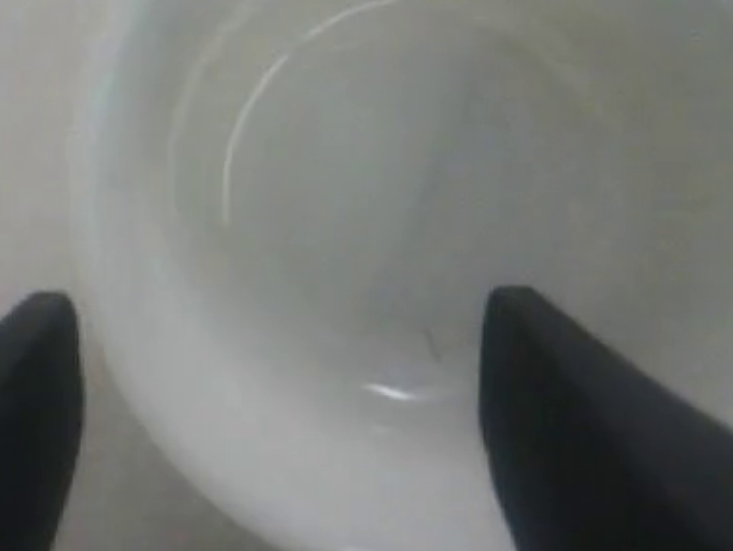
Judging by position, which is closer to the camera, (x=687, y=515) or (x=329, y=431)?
(x=687, y=515)

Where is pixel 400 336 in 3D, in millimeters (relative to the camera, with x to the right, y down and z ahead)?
(7, 13, 205)

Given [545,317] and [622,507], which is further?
[545,317]

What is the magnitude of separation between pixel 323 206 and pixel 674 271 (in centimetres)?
7.7

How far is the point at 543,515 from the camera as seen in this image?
4.28 inches

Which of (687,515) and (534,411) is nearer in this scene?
(687,515)

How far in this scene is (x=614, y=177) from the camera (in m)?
0.211

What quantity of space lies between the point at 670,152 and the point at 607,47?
27 millimetres

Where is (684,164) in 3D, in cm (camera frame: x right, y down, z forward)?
(6.9, -2.5, 21.2)

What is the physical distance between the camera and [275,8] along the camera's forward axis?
20.0 centimetres

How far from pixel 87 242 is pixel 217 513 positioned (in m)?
0.063

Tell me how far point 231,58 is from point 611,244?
92 millimetres

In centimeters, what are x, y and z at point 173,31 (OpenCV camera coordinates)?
(-4.1, -5.2, 19.5)

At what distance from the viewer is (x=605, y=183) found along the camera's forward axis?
21.0 centimetres

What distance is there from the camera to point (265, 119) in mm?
201

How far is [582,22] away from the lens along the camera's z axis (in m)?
0.208

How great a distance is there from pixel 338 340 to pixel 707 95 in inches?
3.81

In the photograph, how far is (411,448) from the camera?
20.7 centimetres

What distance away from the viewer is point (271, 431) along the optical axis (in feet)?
0.662

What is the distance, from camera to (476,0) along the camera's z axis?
0.677ft

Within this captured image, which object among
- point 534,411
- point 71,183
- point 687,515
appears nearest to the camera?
point 687,515

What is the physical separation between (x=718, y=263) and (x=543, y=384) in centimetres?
11.9

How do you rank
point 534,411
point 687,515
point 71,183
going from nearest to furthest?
point 687,515 < point 534,411 < point 71,183
